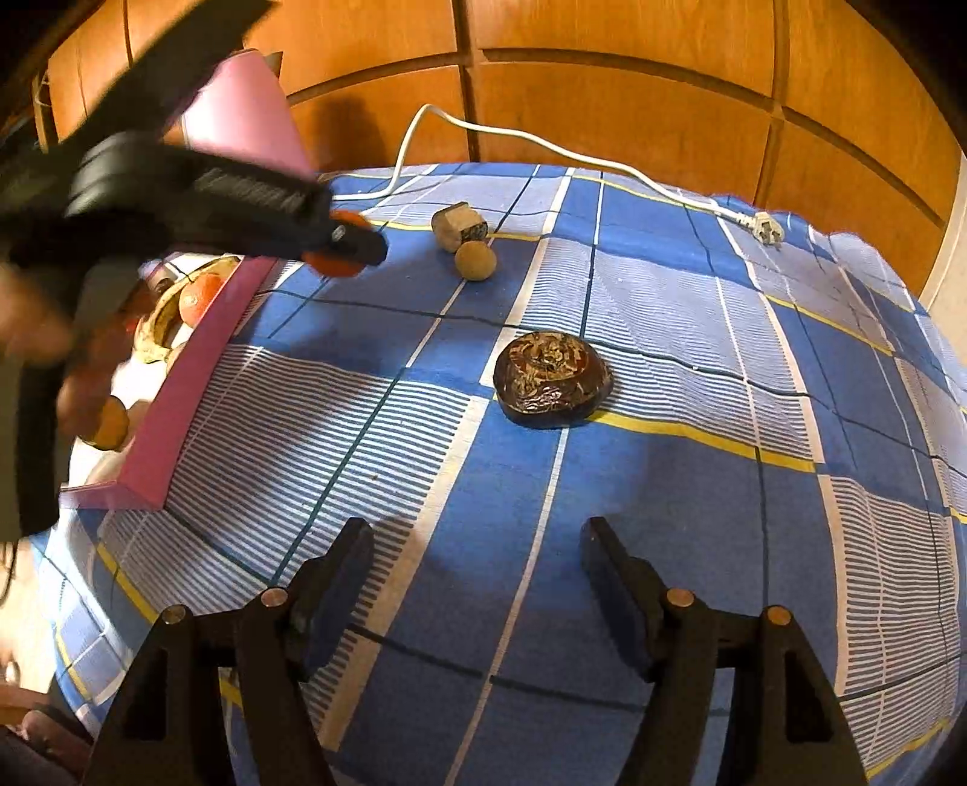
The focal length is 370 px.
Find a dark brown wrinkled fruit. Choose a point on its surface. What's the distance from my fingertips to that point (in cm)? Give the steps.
Where the fingertips would meet: pixel (478, 524), depth ≈ 12.9 cm
Dark brown wrinkled fruit: pixel (552, 378), depth ≈ 13.5 cm
Forward = object depth - fingertip depth = 13.5 - 12.9 = 0.6 cm
Right of the fingertips ≈ 2.7 cm
Down from the fingertips ≈ -5.3 cm
Total distance = √(forward² + right² + down²) = √(0.6² + 2.7² + (-5.3)²) = 6.0 cm
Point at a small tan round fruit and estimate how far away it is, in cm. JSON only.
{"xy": [475, 257], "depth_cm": 20.5}
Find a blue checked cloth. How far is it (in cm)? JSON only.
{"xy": [777, 443], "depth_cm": 13.2}
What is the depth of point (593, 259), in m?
0.226
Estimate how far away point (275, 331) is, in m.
0.197
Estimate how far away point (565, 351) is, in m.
0.141
